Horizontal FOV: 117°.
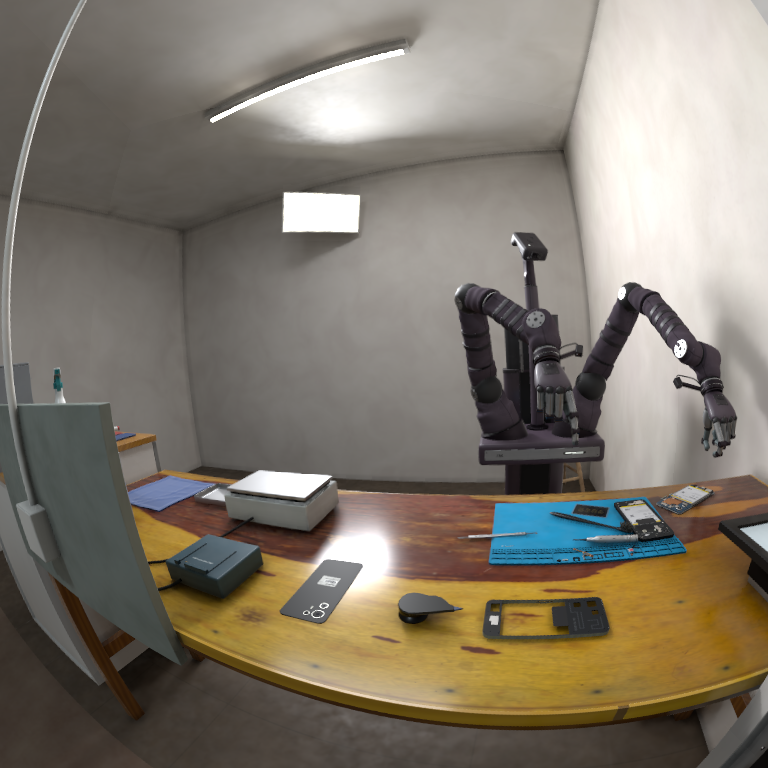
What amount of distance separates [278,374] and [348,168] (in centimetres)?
188.3

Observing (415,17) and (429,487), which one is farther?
(429,487)

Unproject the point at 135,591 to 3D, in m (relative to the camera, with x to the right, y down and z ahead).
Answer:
(-0.338, 0.282, 0.376)

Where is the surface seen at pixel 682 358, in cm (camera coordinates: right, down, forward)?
(72.8, -6.2, 71.1)

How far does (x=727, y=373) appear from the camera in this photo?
29.71 inches

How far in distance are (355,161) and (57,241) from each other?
2.549m

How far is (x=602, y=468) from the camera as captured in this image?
2.202 metres

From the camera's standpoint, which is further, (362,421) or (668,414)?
(362,421)

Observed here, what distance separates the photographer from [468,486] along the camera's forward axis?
2786 millimetres

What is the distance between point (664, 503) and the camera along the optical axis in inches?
23.89

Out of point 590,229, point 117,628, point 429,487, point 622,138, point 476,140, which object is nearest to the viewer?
point 117,628

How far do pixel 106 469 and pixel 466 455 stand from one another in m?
2.726

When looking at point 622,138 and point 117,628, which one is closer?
point 117,628

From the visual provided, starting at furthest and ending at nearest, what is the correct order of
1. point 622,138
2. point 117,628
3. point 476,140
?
point 476,140
point 622,138
point 117,628

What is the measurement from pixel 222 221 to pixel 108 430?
143.59 inches

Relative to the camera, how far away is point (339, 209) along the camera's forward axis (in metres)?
2.708

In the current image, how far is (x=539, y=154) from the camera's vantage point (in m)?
2.373

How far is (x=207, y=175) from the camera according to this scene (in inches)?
94.00

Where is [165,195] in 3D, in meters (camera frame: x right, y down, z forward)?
(-1.859, -1.604, 2.533)

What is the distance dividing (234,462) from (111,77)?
3438mm

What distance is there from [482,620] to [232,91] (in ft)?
7.750

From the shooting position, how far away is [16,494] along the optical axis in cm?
53.1

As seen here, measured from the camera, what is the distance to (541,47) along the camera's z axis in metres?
1.211
